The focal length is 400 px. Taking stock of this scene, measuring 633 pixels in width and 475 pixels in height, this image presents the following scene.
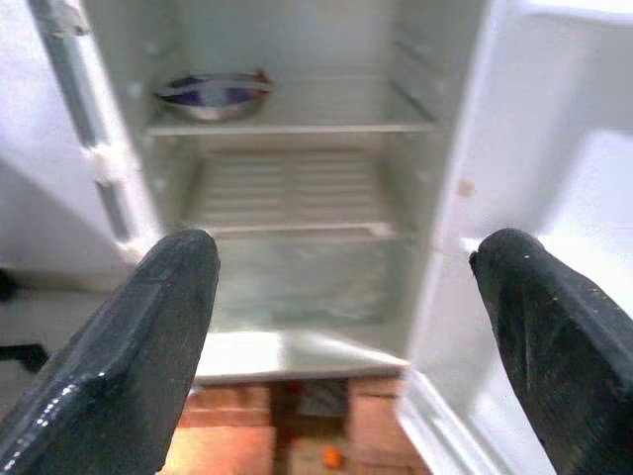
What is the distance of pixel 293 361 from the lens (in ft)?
2.289

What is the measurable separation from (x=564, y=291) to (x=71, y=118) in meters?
0.460

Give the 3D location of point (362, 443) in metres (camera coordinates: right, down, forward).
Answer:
(0.076, 0.340, 0.644)

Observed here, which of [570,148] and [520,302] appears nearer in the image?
[520,302]

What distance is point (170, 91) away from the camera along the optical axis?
0.529m

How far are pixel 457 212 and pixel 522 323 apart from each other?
28.4cm

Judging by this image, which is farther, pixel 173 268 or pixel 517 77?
pixel 517 77

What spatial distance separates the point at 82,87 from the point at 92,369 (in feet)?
1.363

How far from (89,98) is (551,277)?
442mm

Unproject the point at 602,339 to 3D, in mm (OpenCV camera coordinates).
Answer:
(43, 16, 60)

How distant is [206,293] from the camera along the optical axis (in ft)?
0.301

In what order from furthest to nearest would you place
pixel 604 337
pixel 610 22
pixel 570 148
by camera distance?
pixel 570 148 > pixel 610 22 > pixel 604 337

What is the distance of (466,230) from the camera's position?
0.355m

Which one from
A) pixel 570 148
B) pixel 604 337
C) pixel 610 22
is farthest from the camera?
pixel 570 148

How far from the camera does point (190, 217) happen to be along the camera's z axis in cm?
61.4

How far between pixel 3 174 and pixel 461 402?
1061mm

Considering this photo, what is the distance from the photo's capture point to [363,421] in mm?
672

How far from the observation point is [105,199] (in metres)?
0.455

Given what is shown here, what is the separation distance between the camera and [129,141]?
1.488ft

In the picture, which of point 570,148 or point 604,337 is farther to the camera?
point 570,148

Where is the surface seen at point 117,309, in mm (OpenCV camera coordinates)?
(-32, 12, 65)

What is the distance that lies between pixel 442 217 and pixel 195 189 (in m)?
0.463

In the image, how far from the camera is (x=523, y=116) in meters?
0.289
